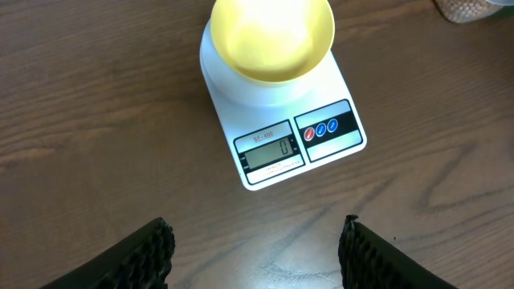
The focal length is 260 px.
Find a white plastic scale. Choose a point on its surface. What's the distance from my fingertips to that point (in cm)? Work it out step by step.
Where the fingertips would meet: pixel (256, 236), depth ≈ 9.5 cm
White plastic scale: pixel (291, 124), depth ≈ 29.6 cm
Ahead = object depth - fingertip depth = 29.6 - 9.5 = 20.1 cm
Right of the fingertips ≈ 3.8 cm
Down from the fingertips ≈ -5.6 cm
Distance = sqrt(ahead^2 + right^2 + down^2) = sqrt(20.1^2 + 3.8^2 + (-5.6)^2) = 21.2 cm
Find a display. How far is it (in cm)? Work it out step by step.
Position in the image: (277, 149)
Opposite edges: (247, 160), (290, 145)
Apparent size = sqrt((290 - 247)^2 + (160 - 145)^2) = 46 px
Actual size ≈ 5.1 cm
Distance from the camera = focal length * actual size / apparent size = 260 * 5.1 / 46 = 28.8 cm
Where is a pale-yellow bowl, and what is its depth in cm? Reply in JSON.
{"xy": [271, 34], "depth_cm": 28.6}
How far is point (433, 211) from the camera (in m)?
0.302
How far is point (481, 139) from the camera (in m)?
0.318
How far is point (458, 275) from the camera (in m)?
0.291
